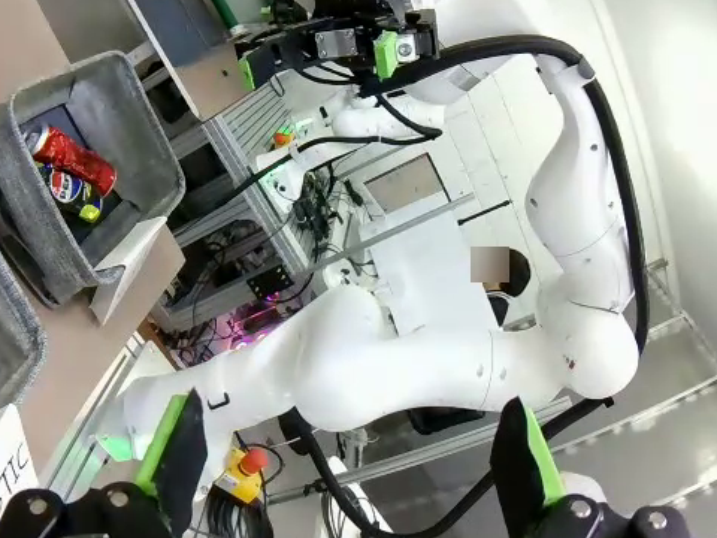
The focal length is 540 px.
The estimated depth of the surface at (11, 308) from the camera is 35.9 cm.
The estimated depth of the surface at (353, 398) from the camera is 57.4 cm.
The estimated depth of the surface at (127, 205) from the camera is 66.1 cm.
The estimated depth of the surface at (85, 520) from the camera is 8.9 cm.
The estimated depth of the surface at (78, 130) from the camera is 62.2 cm.
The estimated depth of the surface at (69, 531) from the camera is 8.5 cm.
